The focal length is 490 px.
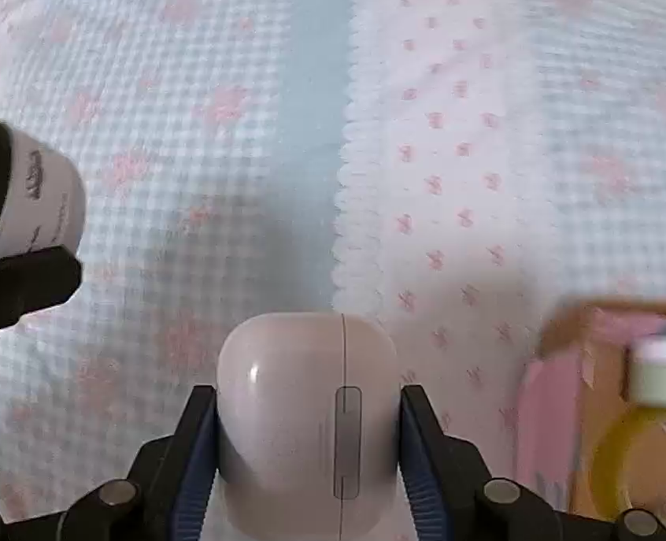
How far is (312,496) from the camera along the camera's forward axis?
4.53 inches

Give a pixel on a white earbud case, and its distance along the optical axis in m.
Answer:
[306,436], 0.116 m

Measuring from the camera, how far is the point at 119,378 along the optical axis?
1.145 ft

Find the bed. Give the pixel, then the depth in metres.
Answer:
(224,93), 0.411 metres

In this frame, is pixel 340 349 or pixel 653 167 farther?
pixel 653 167

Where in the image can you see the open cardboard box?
[564, 369]

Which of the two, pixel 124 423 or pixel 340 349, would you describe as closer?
pixel 340 349

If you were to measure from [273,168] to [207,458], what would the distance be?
30.6 cm

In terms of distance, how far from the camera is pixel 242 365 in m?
0.119

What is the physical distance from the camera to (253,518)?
0.116 meters

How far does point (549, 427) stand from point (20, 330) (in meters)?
0.440

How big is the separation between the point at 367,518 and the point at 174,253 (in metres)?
0.301

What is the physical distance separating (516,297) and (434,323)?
6.5 cm

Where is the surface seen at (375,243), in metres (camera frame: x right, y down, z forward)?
(0.032, -0.020, 0.359)

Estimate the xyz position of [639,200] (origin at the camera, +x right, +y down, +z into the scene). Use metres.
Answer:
(0.257, -0.058, 0.342)

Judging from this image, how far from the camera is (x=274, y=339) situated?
121 mm

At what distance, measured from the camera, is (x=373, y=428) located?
0.117 metres

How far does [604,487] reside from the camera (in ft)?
0.907

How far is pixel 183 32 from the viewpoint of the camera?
43.9 cm

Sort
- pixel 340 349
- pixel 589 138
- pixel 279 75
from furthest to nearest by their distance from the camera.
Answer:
1. pixel 279 75
2. pixel 589 138
3. pixel 340 349
